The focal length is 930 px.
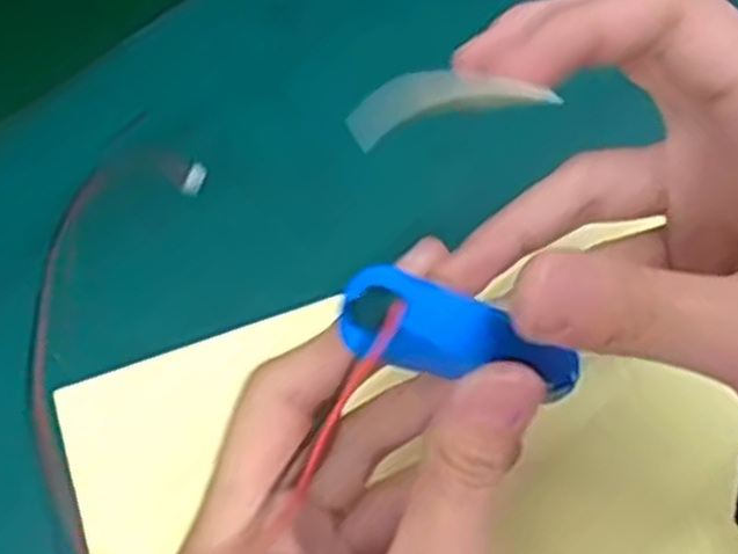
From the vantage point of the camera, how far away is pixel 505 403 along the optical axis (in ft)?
0.618

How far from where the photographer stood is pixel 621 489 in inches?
11.55

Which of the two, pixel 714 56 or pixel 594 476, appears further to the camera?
pixel 594 476

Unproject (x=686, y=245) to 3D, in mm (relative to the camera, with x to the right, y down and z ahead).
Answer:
(78, -8, 225)

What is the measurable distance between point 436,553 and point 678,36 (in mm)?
117

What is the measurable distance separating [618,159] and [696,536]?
5.20 inches

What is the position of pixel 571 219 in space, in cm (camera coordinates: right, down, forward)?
(4.9, -1.4, 22.2)

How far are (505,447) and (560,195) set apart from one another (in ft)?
0.219

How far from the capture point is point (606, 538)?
289 mm

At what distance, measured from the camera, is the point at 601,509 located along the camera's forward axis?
0.292 meters

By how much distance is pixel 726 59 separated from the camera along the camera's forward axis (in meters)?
0.188

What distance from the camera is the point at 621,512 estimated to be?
29.2cm

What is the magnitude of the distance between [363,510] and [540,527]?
0.085 m

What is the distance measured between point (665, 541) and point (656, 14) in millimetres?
173

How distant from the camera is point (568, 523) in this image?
29.1cm

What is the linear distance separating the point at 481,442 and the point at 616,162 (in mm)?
80

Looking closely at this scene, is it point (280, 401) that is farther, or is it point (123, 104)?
point (123, 104)

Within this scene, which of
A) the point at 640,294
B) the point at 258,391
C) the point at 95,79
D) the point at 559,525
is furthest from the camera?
the point at 95,79

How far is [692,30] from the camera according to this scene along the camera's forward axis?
0.188m

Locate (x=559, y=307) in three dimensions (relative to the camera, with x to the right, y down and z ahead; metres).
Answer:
(0.037, 0.006, 0.177)

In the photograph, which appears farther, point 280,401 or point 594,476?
point 594,476

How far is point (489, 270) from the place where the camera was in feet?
0.708

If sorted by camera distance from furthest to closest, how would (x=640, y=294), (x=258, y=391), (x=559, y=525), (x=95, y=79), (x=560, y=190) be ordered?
(x=95, y=79)
(x=559, y=525)
(x=560, y=190)
(x=258, y=391)
(x=640, y=294)
